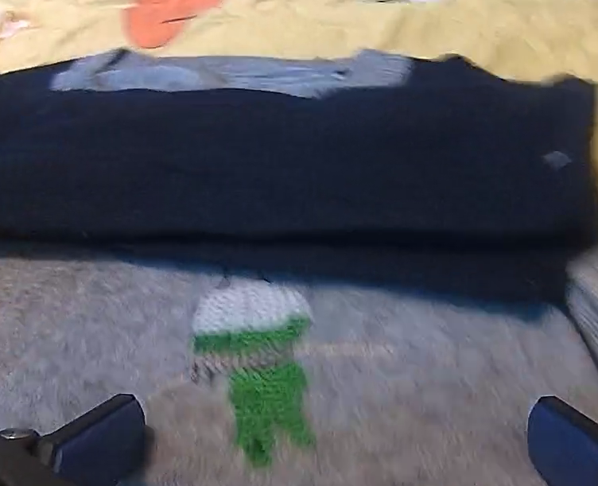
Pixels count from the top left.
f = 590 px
### Looking at this photo, what's the depth of point (30,359), in centimeters?
Depth: 16.3 centimetres.

### Estimate the extra distance from the camera to point (423,320) compared with point (435,420). I need it in centimeters.
Around 2.8 centimetres deeper.

### Tell me by how much point (180,150) is farther from the camera than point (409,233). I need it in centimeters.
My estimate is 4.7 centimetres.

### How far is point (89,288) from me, looking through this camera, in centimeters?
Point (89,288) sits about 18.8 centimetres away.

### Compute the depth of point (420,176) in camera coordinates. I need it in centimeters.
Approximately 19.9 centimetres.

### What distance separates point (180,150) from point (89,288), in centimeters?
They're about 7.0 centimetres apart.

